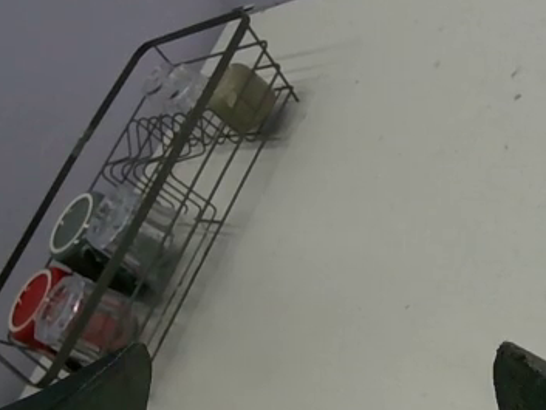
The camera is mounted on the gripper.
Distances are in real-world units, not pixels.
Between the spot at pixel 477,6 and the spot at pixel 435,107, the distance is 4.4 inches.
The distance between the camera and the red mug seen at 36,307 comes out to 23.7 inches.
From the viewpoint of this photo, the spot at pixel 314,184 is 22.8 inches away.
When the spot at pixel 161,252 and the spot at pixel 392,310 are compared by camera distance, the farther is the spot at pixel 161,252.
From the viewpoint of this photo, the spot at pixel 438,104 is 20.3 inches away.
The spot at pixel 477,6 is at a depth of 21.7 inches.
